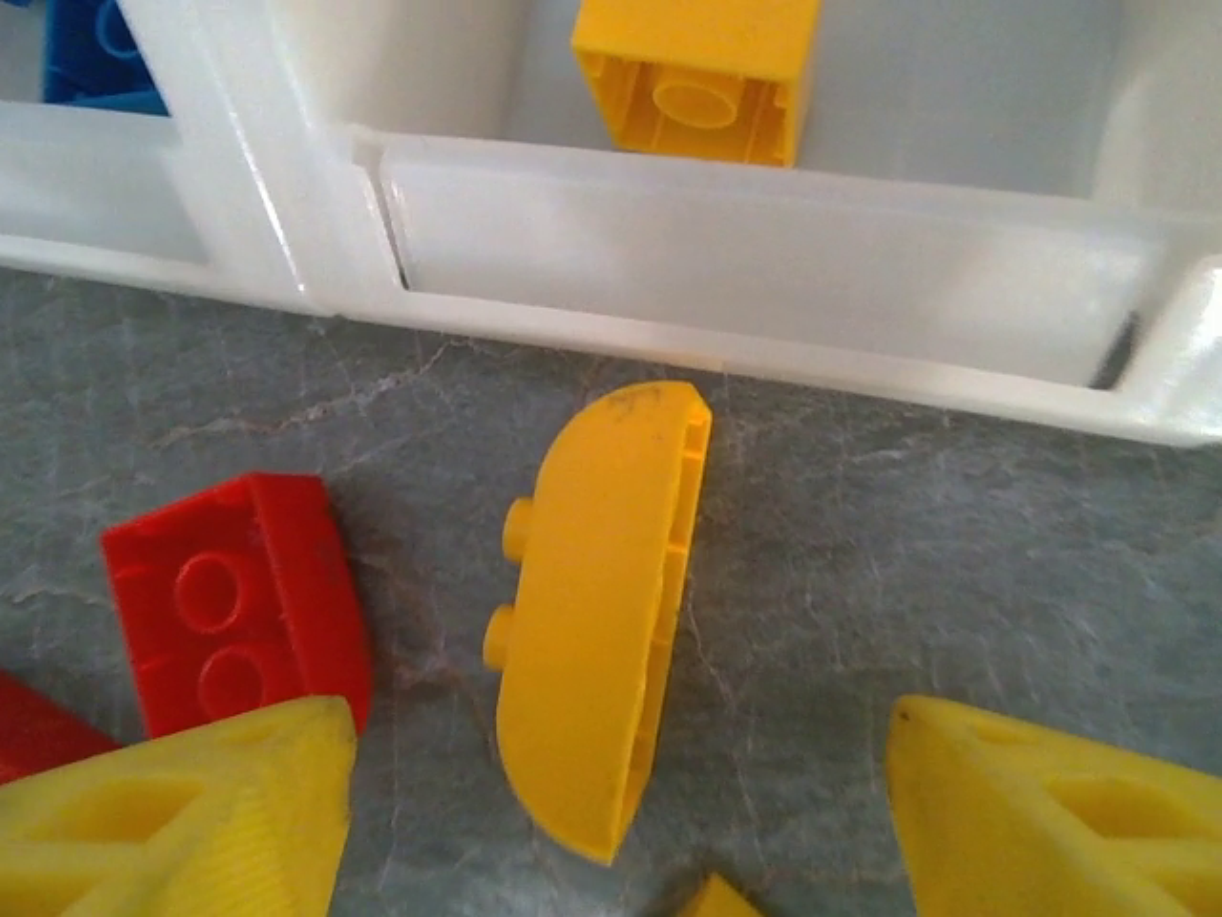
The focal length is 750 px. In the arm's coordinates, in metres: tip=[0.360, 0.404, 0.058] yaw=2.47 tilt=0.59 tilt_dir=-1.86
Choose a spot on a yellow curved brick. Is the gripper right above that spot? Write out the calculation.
Yellow curved brick: at (594, 614)
Spot straight below the gripper: (629, 724)
Error right in the image ≈ -0.005 m
Error up in the image ≈ 0.014 m
Image right, in the arm's axes = (cos(yaw), sin(yaw)) = (cos(2.47), sin(2.47)) = (-0.783, 0.622)
Image up, in the arm's axes = (-sin(yaw), cos(yaw)) = (-0.622, -0.783)
Move = error right × image right + error up × image up = -0.005 × (-0.783, 0.622) + 0.014 × (-0.622, -0.783) = (-0.005, -0.014) m
Goal = tip + move = (0.360, 0.404) + (-0.005, -0.014) = (0.355, 0.390) m
Distance to move = √((-0.005)² + (-0.014)²) = 0.015 m
Lined up (within 0.02 m)? 0.015 < 0.02, so yes
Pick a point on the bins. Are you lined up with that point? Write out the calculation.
Bins: at (764, 211)
Spot straight below the gripper: (629, 724)
Error right in the image ≈ 0.019 m
Error up in the image ≈ 0.061 m
Image right, in the arm's axes = (cos(yaw), sin(yaw)) = (cos(2.47), sin(2.47)) = (-0.783, 0.622)
Image up, in the arm's axes = (-sin(yaw), cos(yaw)) = (-0.622, -0.783)
Move = error right × image right + error up × image up = 0.019 × (-0.783, 0.622) + 0.061 × (-0.622, -0.783) = (-0.053, -0.036) m
Goal = tip + move = (0.360, 0.404) + (-0.053, -0.036) = (0.307, 0.368) m
Distance to move = √((-0.053)² + (-0.036)²) = 0.064 m
Lined up (within 0.02 m)? 0.064 ≥ 0.02, so no
